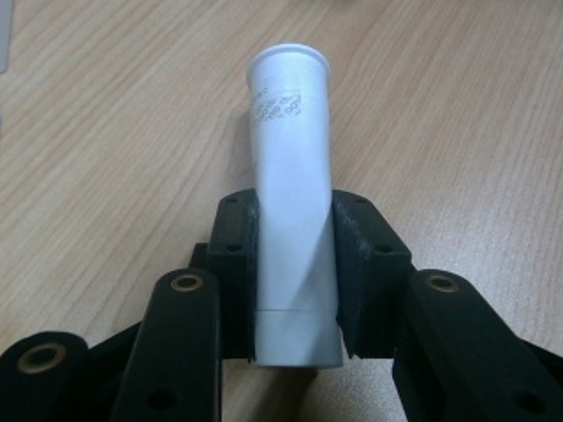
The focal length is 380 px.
<question>How far does the camera sit from the white tube, in meters? Number only.</question>
<answer>0.092</answer>
<question>the white tube how wide
In meters, please. Number only.</question>
<answer>0.018</answer>
<question>Depth to the wooden counter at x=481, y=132, please. In meters, please. Number only.</question>
<answer>0.136</answer>
